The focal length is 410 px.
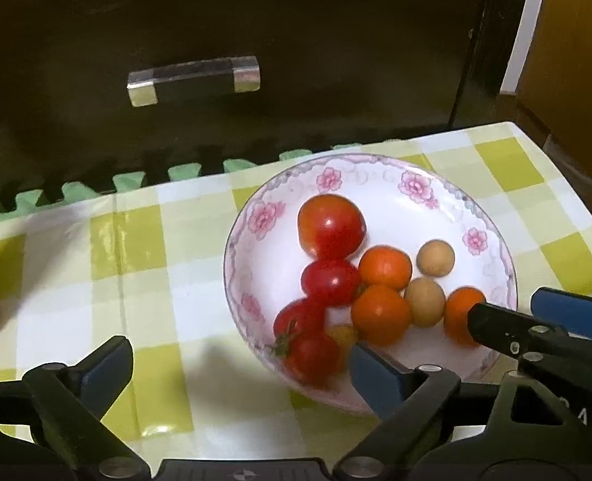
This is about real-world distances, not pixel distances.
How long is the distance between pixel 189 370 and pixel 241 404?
0.037m

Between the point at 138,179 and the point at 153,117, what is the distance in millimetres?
55

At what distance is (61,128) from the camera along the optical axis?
268mm

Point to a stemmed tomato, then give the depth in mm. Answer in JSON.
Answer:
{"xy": [307, 354], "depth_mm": 191}

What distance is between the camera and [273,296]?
247 millimetres

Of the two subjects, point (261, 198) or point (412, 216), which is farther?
point (412, 216)

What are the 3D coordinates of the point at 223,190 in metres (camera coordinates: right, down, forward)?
(-0.054, -0.038, 0.309)

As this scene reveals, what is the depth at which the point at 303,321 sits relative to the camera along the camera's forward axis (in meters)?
0.215

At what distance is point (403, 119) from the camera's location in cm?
34.5

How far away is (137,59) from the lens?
24.7cm

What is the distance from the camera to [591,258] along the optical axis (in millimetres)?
287

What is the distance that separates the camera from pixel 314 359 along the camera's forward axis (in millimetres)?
191

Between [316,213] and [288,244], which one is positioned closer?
[316,213]

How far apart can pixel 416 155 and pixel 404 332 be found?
176 mm

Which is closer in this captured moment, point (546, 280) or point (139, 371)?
point (139, 371)

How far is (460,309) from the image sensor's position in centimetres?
21.6

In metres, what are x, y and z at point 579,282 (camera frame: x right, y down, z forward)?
(0.231, 0.032, 0.273)

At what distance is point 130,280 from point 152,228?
44 mm
